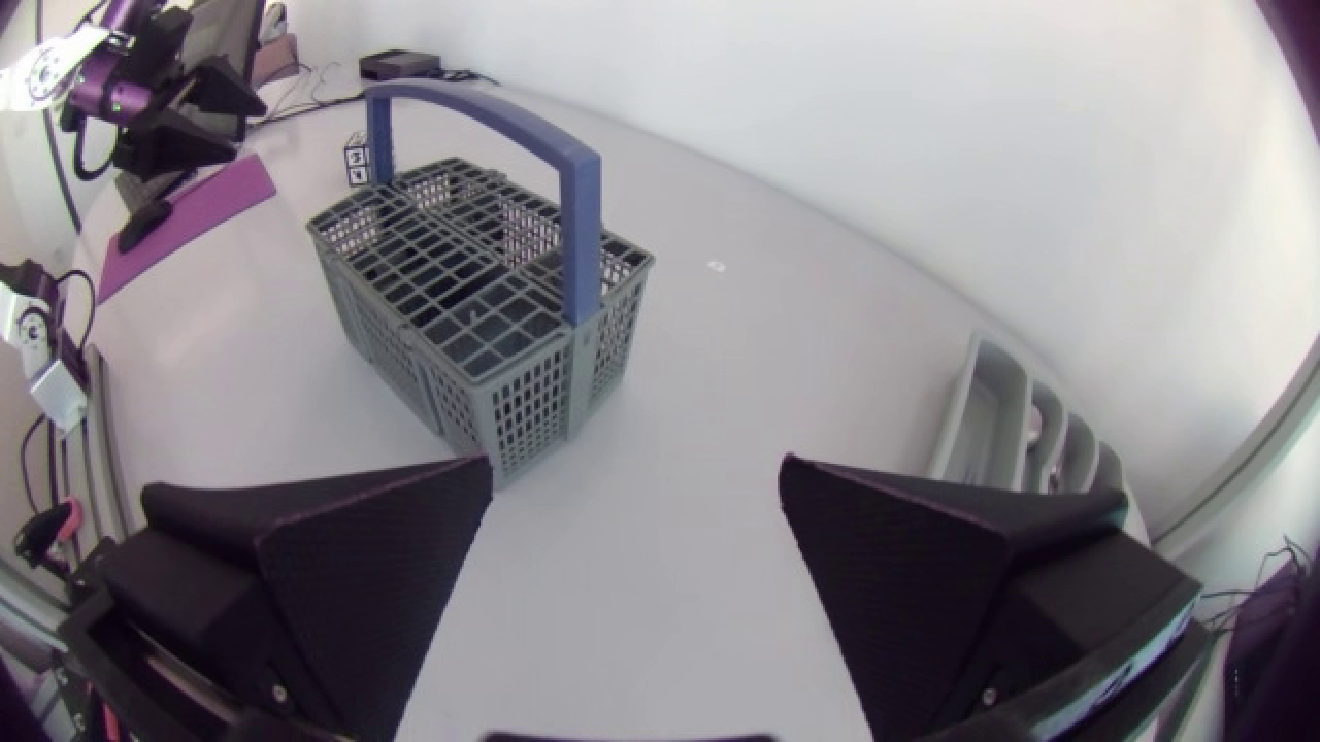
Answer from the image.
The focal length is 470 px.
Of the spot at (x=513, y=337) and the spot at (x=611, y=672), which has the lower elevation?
spot at (x=611, y=672)
